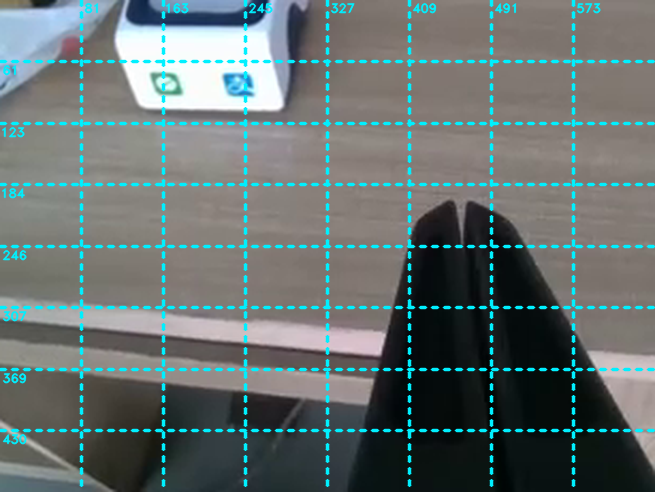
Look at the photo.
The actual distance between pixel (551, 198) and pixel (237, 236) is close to eighteen centimetres.
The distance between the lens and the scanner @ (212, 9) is forty-two centimetres.
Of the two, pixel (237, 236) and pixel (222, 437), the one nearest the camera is pixel (237, 236).
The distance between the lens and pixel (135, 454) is one hundred eight centimetres.
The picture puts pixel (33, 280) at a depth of forty centimetres.
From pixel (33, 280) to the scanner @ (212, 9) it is nineteen centimetres.
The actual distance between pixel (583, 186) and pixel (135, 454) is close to eighty-nine centimetres.
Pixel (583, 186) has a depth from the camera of thirty-nine centimetres.
